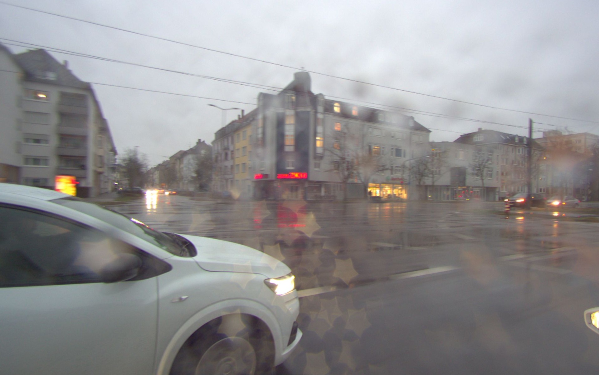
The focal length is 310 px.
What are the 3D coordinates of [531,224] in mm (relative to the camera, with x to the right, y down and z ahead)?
(14997, 2172, 20028)

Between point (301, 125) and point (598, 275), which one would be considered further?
point (301, 125)

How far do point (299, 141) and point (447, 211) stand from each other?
86.5ft

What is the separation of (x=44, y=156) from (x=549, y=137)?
57.9 meters

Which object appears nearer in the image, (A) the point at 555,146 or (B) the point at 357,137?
(A) the point at 555,146

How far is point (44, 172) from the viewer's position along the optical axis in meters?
38.9

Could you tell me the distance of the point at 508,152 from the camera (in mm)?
72780

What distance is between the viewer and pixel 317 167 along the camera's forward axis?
49.6 metres

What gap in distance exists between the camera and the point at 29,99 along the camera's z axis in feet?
125

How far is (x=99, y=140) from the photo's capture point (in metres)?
53.7

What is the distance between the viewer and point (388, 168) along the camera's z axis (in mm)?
58581

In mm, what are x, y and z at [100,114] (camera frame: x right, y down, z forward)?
(-36571, -13068, 55789)

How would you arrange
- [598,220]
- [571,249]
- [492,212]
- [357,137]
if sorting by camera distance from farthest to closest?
[357,137]
[492,212]
[598,220]
[571,249]

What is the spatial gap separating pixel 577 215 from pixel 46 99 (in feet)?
177

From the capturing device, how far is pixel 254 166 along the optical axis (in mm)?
52896

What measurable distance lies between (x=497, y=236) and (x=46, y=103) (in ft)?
170

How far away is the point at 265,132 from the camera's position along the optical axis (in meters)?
49.0

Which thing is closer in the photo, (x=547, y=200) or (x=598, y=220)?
(x=598, y=220)

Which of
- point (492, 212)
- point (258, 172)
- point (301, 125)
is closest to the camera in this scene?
point (492, 212)

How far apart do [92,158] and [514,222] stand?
55.2m

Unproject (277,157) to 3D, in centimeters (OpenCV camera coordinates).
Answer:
(-375, -493, 4814)

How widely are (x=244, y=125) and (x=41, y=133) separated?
104ft

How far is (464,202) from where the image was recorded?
994 inches
